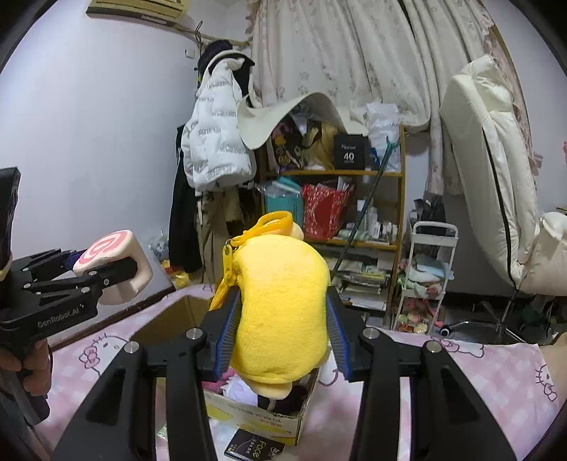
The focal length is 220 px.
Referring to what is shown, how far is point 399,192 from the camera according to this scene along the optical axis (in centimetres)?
91.4

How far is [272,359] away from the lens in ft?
0.311

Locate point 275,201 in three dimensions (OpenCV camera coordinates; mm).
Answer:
(-34, -155, 1004)

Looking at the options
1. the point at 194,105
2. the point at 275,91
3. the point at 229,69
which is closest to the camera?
the point at 229,69

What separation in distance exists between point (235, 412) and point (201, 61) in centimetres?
162.0

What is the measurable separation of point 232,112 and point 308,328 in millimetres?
1017

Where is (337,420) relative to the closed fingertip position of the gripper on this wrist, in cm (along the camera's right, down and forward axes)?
(7.6, 22.0, 8.7)

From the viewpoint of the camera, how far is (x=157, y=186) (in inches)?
44.10

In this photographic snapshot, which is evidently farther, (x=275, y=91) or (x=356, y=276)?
(x=275, y=91)

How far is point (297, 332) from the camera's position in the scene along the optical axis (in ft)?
0.325

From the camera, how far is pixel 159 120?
1.052 metres

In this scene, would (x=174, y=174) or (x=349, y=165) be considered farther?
(x=174, y=174)

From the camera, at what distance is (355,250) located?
105.7 cm

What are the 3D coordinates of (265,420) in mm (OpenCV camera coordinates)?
(-17, 185, 161)

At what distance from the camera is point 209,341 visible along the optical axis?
0.073m

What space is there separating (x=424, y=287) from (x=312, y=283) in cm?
84.2

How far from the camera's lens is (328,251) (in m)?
1.080

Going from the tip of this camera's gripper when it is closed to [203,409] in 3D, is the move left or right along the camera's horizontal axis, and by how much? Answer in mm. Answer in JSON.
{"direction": "left", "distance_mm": 23}

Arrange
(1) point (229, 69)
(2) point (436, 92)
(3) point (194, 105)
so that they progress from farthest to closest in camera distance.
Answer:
(3) point (194, 105) → (1) point (229, 69) → (2) point (436, 92)

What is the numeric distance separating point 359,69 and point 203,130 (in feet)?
3.085

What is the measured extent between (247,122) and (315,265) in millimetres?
1017

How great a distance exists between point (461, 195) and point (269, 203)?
1.003 m

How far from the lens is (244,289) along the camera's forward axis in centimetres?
10.7

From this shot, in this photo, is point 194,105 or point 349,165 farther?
point 194,105

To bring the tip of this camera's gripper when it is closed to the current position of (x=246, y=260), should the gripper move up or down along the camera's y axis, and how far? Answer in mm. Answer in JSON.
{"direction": "up", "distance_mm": 23}

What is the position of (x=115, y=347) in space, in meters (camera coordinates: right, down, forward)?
(-0.362, 0.243, 0.323)

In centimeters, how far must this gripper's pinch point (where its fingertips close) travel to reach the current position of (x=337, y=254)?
97.4
